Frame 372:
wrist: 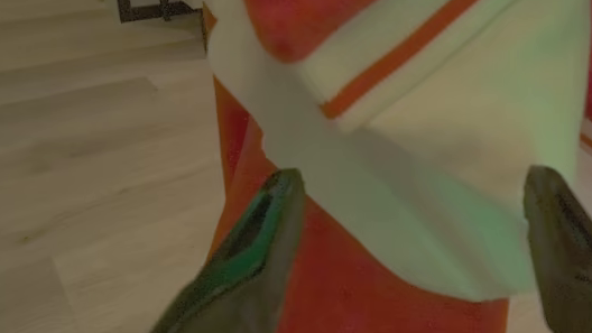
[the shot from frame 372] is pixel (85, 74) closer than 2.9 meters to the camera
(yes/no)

yes

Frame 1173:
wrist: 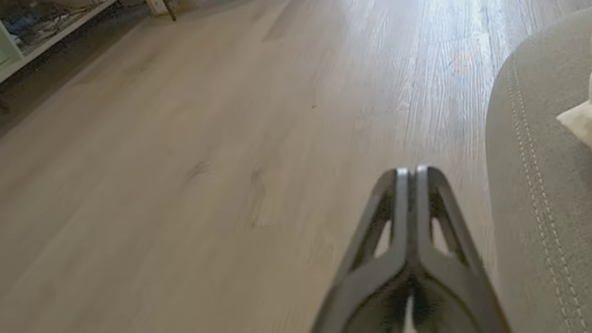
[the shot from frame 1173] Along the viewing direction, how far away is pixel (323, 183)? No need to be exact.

Pixel (323, 183) sits about 1.0 meters away.

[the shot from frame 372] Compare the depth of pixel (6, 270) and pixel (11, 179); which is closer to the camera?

That would be pixel (6, 270).

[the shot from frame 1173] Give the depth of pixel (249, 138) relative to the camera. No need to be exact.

Looks like 1.3 meters.

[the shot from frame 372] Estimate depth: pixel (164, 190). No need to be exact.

1.1 meters or so.

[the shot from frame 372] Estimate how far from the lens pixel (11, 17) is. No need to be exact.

Depth: 1.8 meters.

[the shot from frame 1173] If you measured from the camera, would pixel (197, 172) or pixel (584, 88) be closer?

Closer: pixel (584, 88)

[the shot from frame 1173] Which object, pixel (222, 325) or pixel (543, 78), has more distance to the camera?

I think pixel (222, 325).

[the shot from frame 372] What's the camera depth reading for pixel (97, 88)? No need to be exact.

About 1.4 meters.

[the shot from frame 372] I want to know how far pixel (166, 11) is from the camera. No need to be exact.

Around 1.8 meters.

